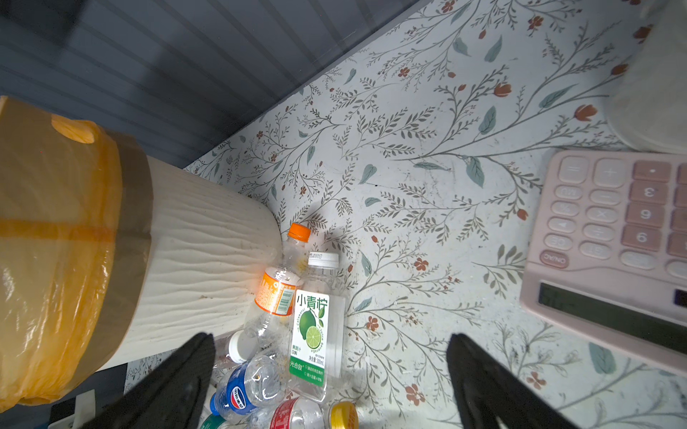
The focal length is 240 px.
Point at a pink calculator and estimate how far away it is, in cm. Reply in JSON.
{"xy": [604, 282], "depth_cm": 17.9}
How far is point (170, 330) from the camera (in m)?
0.269
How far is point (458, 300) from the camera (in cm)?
24.9
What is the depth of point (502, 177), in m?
0.250
